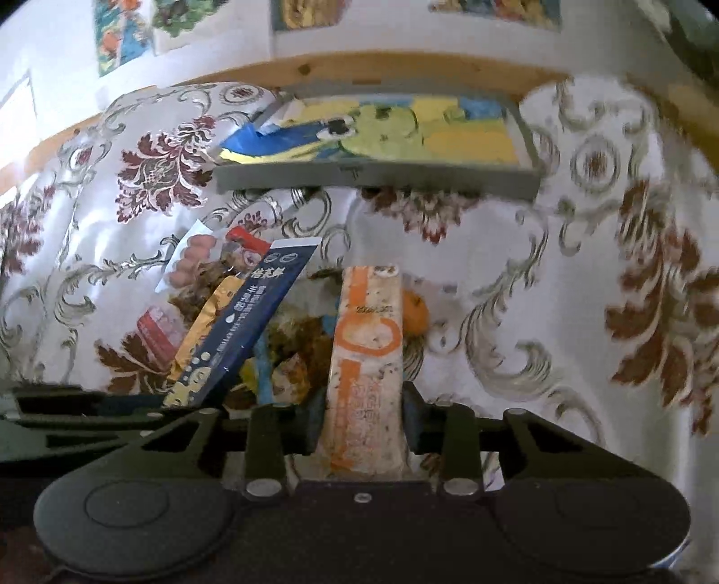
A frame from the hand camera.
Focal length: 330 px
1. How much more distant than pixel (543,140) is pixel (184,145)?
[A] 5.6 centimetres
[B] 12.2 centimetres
[A]
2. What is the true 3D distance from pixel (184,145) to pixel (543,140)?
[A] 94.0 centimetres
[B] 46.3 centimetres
[B]
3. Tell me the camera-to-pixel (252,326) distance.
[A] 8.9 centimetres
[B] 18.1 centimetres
[B]
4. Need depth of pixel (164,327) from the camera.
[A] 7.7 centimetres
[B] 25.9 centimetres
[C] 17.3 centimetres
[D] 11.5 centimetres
[B]
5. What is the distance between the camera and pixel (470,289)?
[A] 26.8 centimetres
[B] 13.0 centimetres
[A]
